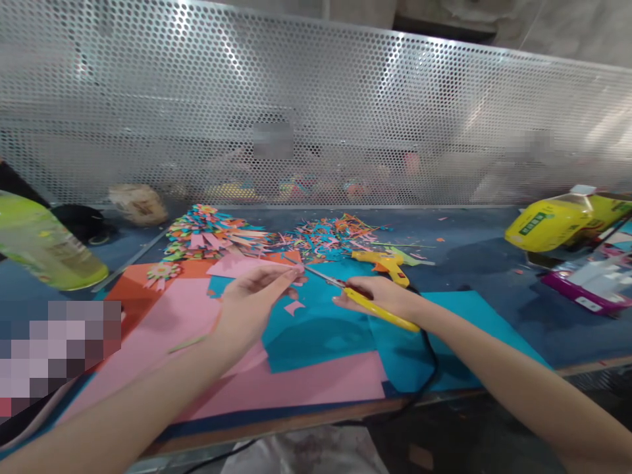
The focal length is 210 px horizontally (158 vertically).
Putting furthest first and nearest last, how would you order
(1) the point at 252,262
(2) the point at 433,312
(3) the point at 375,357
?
1. (1) the point at 252,262
2. (3) the point at 375,357
3. (2) the point at 433,312

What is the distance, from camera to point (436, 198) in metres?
0.764

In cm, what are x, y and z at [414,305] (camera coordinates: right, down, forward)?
(11.1, 10.2, 22.5)

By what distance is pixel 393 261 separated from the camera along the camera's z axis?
0.398 m

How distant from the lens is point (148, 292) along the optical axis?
0.334 m

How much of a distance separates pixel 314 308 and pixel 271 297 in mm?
114

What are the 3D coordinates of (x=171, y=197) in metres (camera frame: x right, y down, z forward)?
(-0.418, -0.150, 0.624)

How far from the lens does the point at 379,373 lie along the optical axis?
23.3 centimetres

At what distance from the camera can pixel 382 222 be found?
23.27 inches

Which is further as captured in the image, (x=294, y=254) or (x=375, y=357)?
(x=294, y=254)

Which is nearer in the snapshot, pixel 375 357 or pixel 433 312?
pixel 433 312

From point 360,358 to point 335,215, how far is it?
0.477 metres

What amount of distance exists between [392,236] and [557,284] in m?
0.329

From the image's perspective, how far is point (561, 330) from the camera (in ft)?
0.943

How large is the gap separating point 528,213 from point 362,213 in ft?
1.340

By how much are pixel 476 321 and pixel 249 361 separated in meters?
0.318

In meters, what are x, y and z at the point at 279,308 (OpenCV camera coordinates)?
(-0.053, 0.140, 0.308)

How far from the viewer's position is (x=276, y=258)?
1.361 feet

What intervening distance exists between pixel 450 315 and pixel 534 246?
0.484m

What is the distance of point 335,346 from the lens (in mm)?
252

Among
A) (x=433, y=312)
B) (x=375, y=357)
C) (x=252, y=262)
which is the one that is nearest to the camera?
(x=433, y=312)

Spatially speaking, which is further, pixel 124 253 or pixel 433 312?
pixel 124 253

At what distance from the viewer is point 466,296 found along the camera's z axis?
13.42 inches
